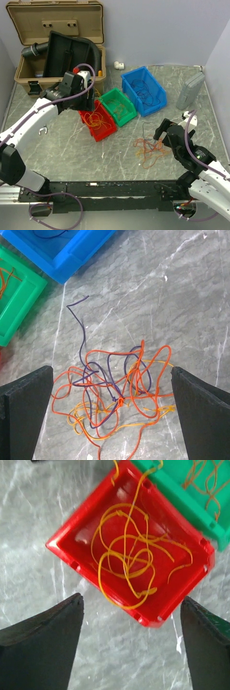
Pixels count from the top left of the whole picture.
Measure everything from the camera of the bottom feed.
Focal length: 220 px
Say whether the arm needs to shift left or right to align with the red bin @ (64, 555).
Left, judging by the image.
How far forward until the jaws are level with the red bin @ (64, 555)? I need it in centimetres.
I'd say 7cm.
